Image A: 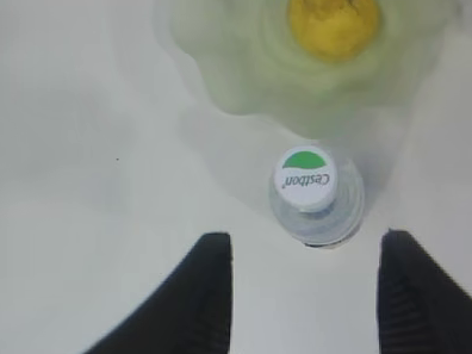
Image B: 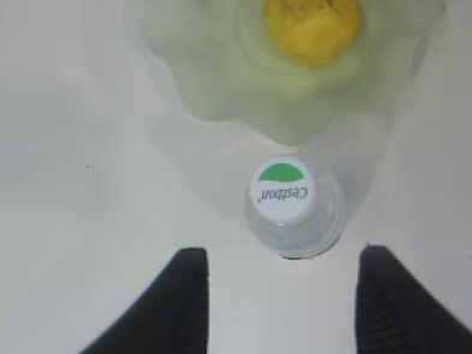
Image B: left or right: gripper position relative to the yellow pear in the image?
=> Left
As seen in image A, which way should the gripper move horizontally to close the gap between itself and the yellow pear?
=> Right
